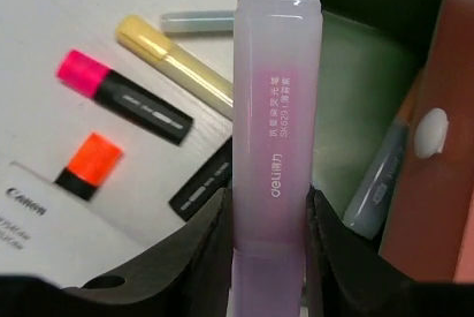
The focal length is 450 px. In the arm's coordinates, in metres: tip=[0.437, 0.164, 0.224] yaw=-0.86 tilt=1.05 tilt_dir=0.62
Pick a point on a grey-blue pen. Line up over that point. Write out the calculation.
Grey-blue pen: at (380, 185)
Where the gripper would land: (271, 201)
Gap right in the picture ~ 0.078 m
Gap up in the picture ~ 0.014 m
Picture right, in the arm's axes = (cos(yaw), sin(yaw)) = (cos(-0.86), sin(-0.86)) = (0.652, -0.758)
Picture up, in the arm's axes = (-sin(yaw), cos(yaw)) = (0.758, 0.652)
Move = gap right * picture right + gap up * picture up = 0.078 * (0.652, -0.758) + 0.014 * (0.758, 0.652) = (0.061, -0.050) m
Goal = tip + move = (0.437, 0.164) + (0.061, -0.050) = (0.498, 0.114) m
Length of the move = sqrt(0.061**2 + (-0.050)**2) = 0.079 m
Lined up before moving (within 0.02 m)? 0.079 >= 0.02, so no
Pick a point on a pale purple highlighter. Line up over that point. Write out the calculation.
Pale purple highlighter: at (276, 98)
Where the gripper would land: (271, 201)
Gap right in the picture ~ -0.002 m
Gap up in the picture ~ 0.027 m
Picture right, in the arm's axes = (cos(yaw), sin(yaw)) = (cos(-0.86), sin(-0.86)) = (0.652, -0.758)
Picture up, in the arm's axes = (-sin(yaw), cos(yaw)) = (0.758, 0.652)
Move = gap right * picture right + gap up * picture up = -0.002 * (0.652, -0.758) + 0.027 * (0.758, 0.652) = (0.019, 0.019) m
Goal = tip + move = (0.437, 0.164) + (0.019, 0.019) = (0.456, 0.183) m
Length of the move = sqrt(0.019**2 + 0.019**2) = 0.027 m
Lined up before moving (within 0.02 m)? 0.027 >= 0.02, so no
